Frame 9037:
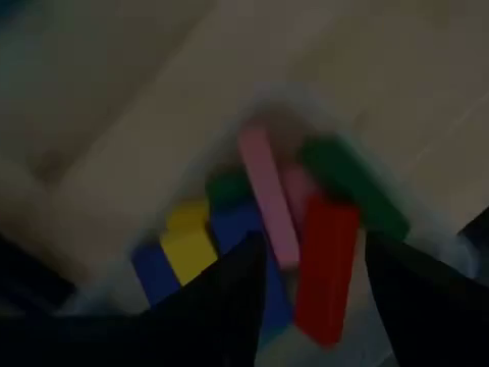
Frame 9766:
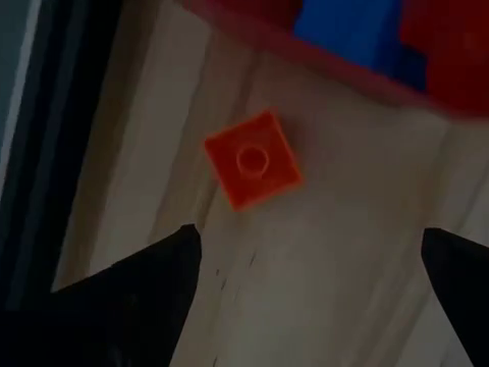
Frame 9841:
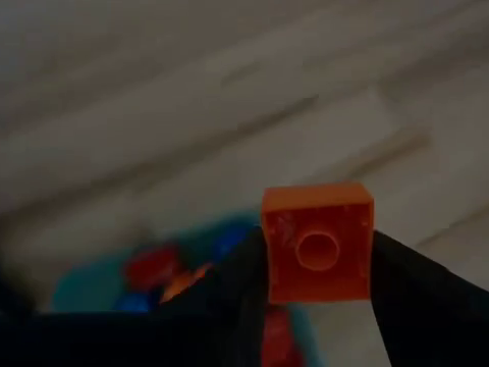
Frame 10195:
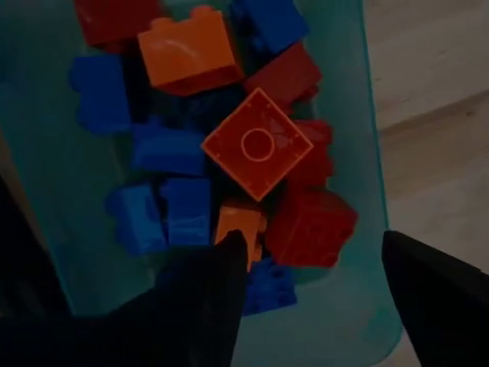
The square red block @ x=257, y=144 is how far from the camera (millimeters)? 131 mm.
